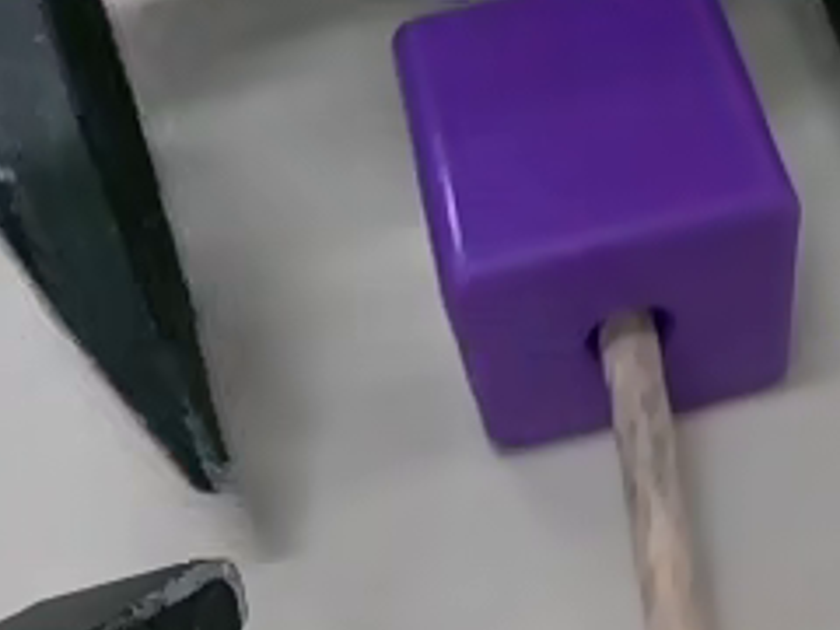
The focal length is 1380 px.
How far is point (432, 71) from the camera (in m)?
0.11
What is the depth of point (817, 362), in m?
0.13
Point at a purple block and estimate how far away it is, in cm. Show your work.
Pixel: (600, 173)
Opposite edges: (434, 240), (778, 159)
Apparent span = √((778 - 434)² + (240 - 159)²) = 353 px
Real span ≈ 2.7 cm
Depth = focal length · real span / apparent span = 1380 · 2.7 / 353 = 10.6 cm
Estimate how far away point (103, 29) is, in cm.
11.8
